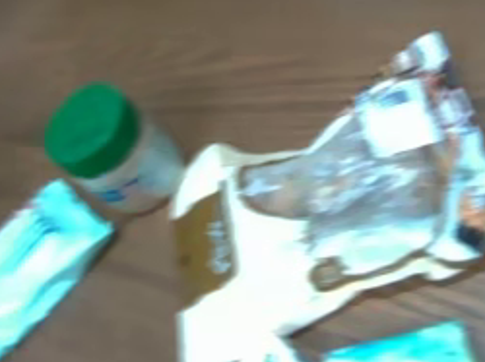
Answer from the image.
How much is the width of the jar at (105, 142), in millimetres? 64 mm
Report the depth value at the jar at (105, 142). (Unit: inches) 16.1 in
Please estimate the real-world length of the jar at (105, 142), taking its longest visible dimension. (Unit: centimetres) 10.1 cm
